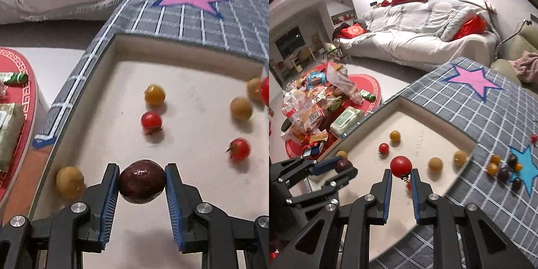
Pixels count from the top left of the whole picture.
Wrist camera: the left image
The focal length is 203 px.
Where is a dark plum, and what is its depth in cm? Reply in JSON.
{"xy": [142, 181], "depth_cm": 10.3}
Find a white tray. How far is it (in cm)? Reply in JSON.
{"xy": [193, 90], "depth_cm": 23.3}
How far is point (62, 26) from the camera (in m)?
1.259
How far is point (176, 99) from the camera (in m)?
0.224
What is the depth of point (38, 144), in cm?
18.5
